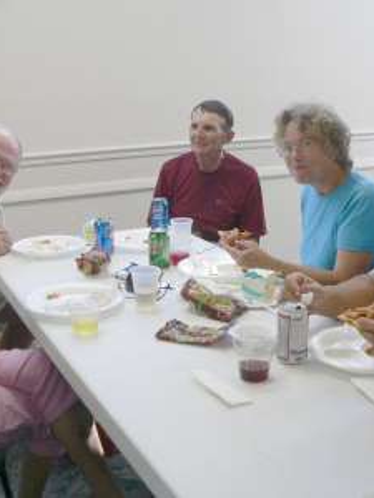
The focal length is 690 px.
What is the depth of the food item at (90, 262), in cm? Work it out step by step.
Edge pixels: (75, 261), (109, 261)
True span ≈ 11.1 cm
Span in pixels = 109 - 75 = 34 px
Distance = focal length · true span / span in pixels = 690 · 11.1 / 34 = 225.3 cm
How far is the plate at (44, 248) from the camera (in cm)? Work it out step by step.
Edge pixels: (11, 248), (87, 245)
True span ≈ 28.2 cm
Span in pixels = √((87 - 11)² + (248 - 245)²) = 76 px
Distance = focal length · true span / span in pixels = 690 · 28.2 / 76 = 256.0 cm
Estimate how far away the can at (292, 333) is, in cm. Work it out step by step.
Edge pixels: (293, 302), (291, 365)
True span ≈ 14.1 cm
Span in pixels = √((293 - 291)² + (365 - 302)²) = 63 px
Distance = focal length · true span / span in pixels = 690 · 14.1 / 63 = 154.4 cm
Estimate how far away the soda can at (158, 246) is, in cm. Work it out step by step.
Edge pixels: (159, 228), (160, 268)
True span ≈ 13.6 cm
Span in pixels = √((160 - 159)² + (268 - 228)²) = 40 px
Distance = focal length · true span / span in pixels = 690 · 13.6 / 40 = 234.6 cm
